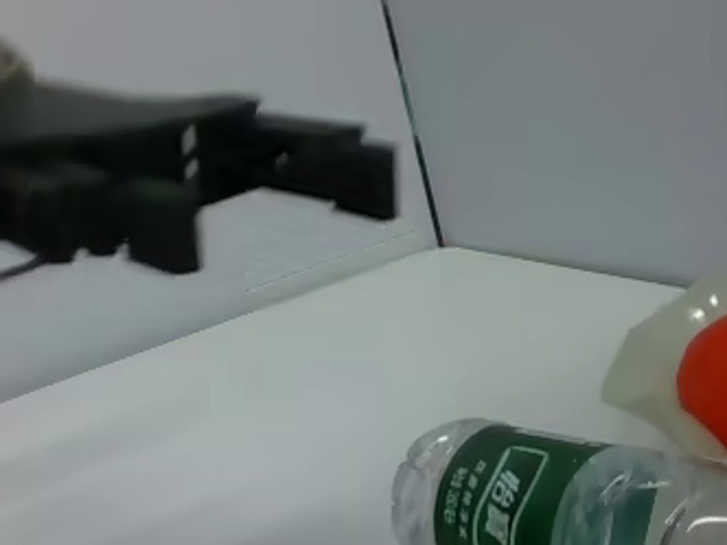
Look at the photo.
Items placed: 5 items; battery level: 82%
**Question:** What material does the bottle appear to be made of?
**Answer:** The bottle appears to be made of clear plastic.

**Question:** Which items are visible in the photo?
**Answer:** A black gripper, a labelled bottle, a red rounded object, a pale translucent item, a white surface and plain walls

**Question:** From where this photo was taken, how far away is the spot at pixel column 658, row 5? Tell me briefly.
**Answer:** About 70.9 cm.

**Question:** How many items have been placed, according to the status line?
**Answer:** 5 items

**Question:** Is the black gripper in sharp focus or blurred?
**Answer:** Blurred

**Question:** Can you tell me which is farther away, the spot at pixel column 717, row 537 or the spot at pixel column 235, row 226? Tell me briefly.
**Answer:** Probably the spot at pixel column 235, row 226.

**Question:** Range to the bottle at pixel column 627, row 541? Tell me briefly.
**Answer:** 39.6 cm.

